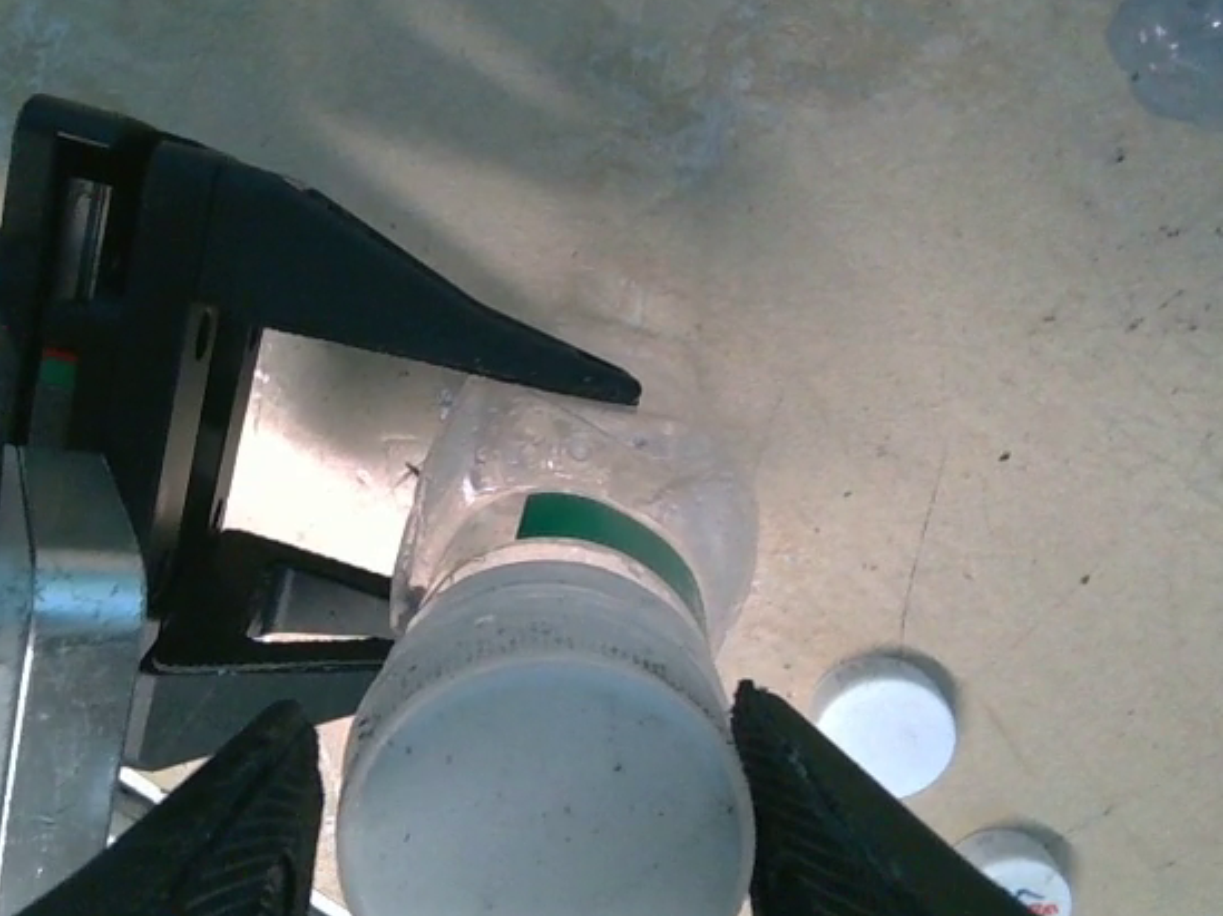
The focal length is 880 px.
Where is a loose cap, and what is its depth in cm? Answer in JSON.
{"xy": [885, 718], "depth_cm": 24.4}
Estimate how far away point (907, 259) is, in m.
0.223
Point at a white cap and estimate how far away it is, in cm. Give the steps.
Pixel: (542, 830)
Edge pixels: (348, 774), (740, 774)
Size in the image = 740 - 348 = 392 px
Actual size ≈ 3.7 cm
Depth = focal length * actual size / size in the image = 880 * 3.7 / 392 = 8.3 cm
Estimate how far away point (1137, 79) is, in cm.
20.8
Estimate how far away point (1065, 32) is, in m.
0.207
